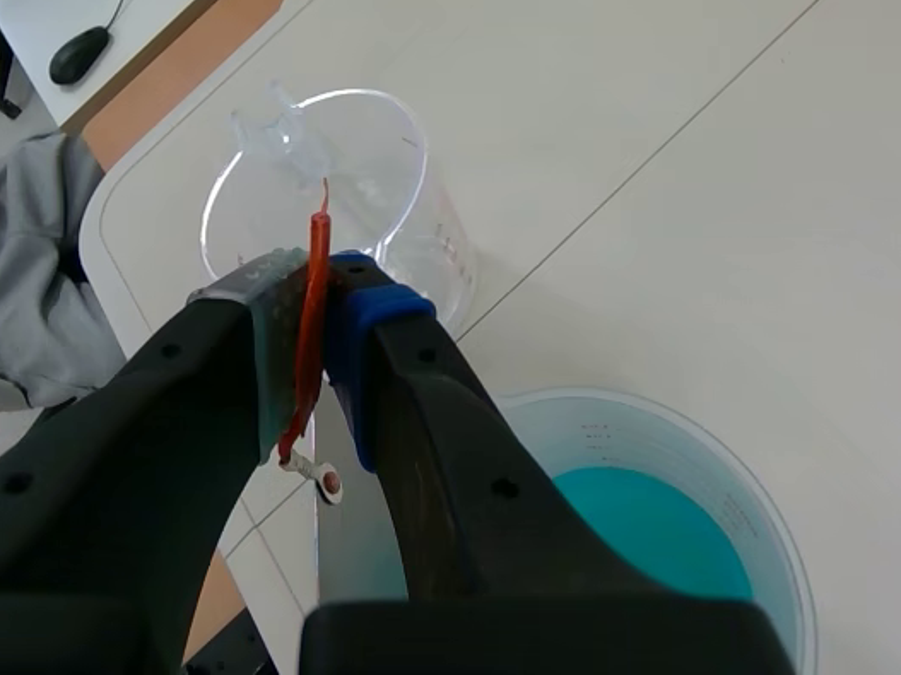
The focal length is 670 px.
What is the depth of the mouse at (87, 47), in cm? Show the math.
Actual size ≈ 10.8 cm
Opposite edges: (53, 81), (107, 28)
Size in pixels = √((107 − 53)² + (81 − 28)²) = 76 px
Distance = focal length × actual size / size in pixels = 670 × 10.8 / 76 = 95.2 cm
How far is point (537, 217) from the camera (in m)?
0.300
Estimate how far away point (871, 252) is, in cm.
23.7
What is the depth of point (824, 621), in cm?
19.9
